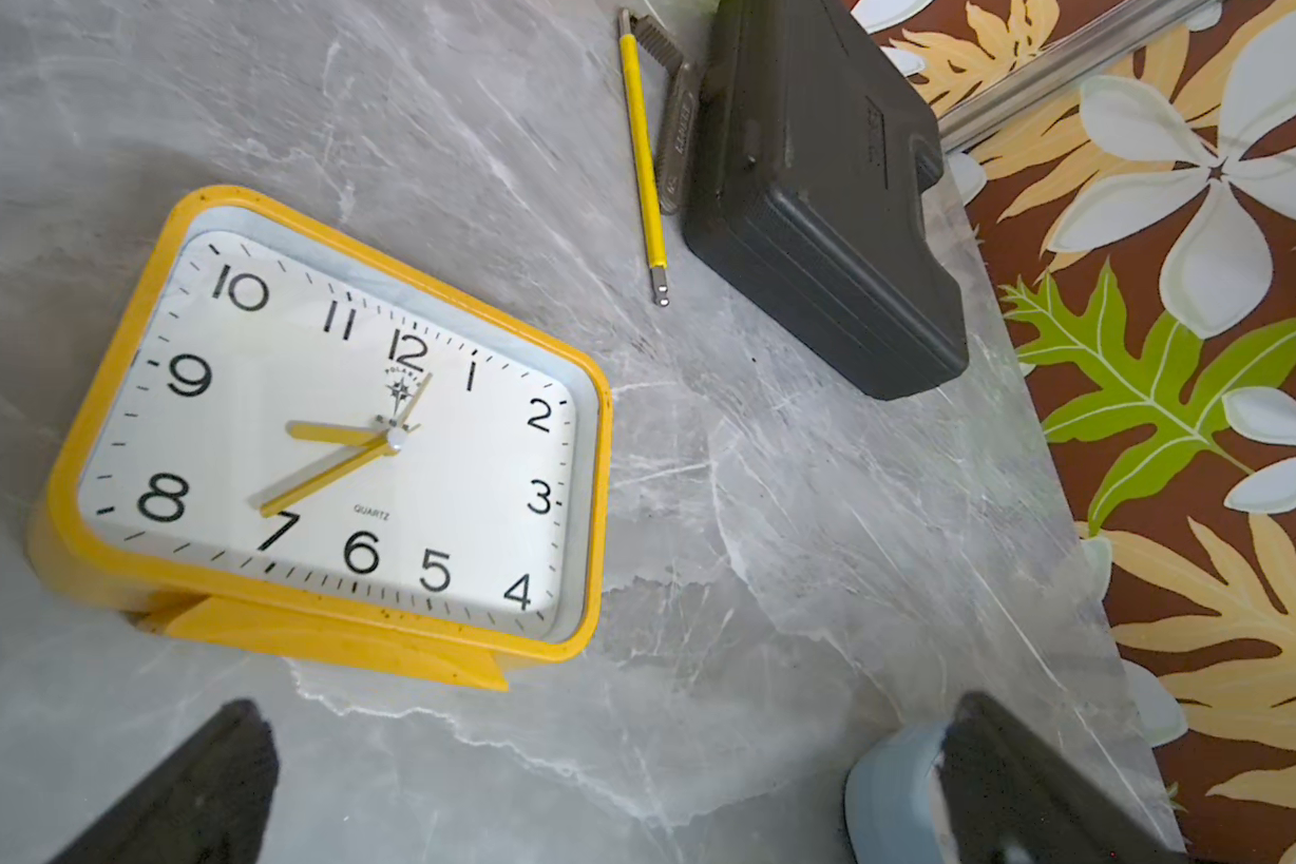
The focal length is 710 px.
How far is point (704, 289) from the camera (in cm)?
38.4
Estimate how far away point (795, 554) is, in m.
0.357
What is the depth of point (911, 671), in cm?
38.9
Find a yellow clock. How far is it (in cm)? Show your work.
Location: (331, 476)
Opposite edges: (102, 366), (600, 596)
Apparent size = sqrt((600 - 102)^2 + (596 - 366)^2) = 549 px
Actual size: about 14.5 cm
Depth = focal length * actual size / apparent size = 710 * 14.5 / 549 = 18.8 cm
